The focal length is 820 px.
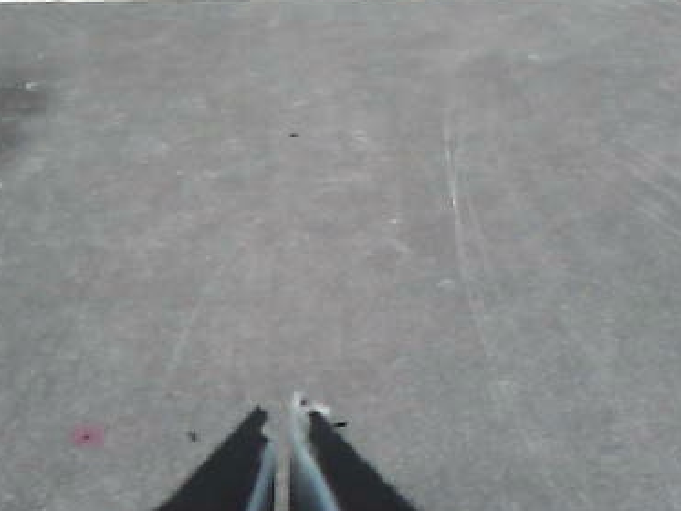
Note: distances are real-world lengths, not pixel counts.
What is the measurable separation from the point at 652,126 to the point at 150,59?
1.121ft

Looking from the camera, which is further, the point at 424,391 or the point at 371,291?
the point at 371,291

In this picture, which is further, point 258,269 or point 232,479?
point 258,269

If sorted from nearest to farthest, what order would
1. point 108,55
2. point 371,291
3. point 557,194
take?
1. point 371,291
2. point 557,194
3. point 108,55

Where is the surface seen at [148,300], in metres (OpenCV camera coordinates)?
(-0.082, 0.019, 0.350)

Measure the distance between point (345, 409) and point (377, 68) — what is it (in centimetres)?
34.5

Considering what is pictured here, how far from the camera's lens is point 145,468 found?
0.892 ft

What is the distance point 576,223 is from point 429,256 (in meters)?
0.080

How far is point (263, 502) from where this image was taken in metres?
0.101

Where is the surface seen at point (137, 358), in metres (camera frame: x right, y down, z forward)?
(-0.079, 0.041, 0.318)

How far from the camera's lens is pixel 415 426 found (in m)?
0.293

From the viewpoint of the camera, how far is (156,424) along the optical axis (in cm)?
28.9

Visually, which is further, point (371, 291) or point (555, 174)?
point (555, 174)

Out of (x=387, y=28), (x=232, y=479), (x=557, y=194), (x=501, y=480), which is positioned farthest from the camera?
(x=387, y=28)

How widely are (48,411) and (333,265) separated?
143 millimetres

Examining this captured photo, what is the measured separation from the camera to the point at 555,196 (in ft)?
1.430

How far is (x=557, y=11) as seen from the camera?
704 millimetres

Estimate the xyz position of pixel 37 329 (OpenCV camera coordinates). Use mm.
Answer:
(-124, 30, 330)

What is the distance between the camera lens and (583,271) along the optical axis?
0.378m

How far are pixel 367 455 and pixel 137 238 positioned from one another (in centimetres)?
17.1

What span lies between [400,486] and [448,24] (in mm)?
488

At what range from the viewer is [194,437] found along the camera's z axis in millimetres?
285

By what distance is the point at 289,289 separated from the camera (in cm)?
36.0
